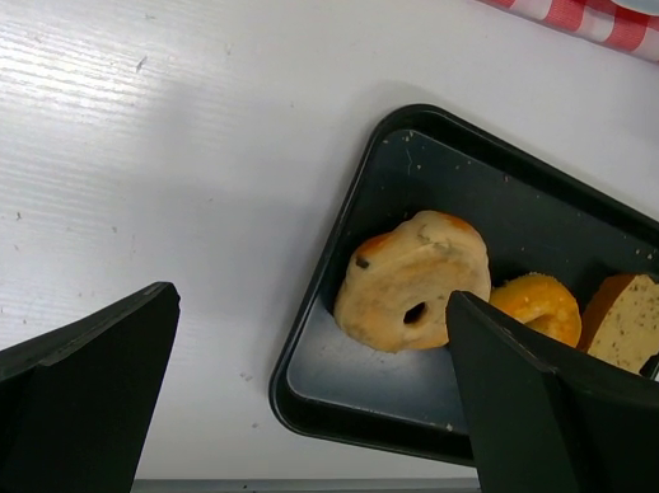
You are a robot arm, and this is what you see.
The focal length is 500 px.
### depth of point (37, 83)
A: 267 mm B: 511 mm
A: 267 mm

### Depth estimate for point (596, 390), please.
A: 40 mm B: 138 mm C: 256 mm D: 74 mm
D: 74 mm

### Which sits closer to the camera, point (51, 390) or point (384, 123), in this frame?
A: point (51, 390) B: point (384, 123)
A: point (51, 390)

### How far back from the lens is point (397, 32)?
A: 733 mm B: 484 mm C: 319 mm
C: 319 mm

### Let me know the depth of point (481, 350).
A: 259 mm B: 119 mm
B: 119 mm

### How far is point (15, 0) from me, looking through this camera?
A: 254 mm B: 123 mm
A: 254 mm

